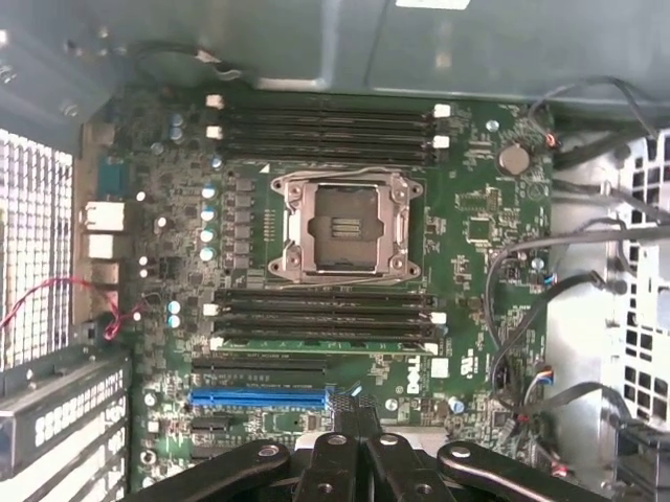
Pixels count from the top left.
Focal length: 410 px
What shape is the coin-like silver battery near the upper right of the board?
It is round.
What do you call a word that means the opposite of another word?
It is called an antonym.
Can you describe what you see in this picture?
I see the inside of an open desktop computer case, with a green Dell motherboard, memory slots, cables and my gripper at the bottom edge.
Quick one: depth of the CPU socket at x=344, y=226?
around 28.4 cm
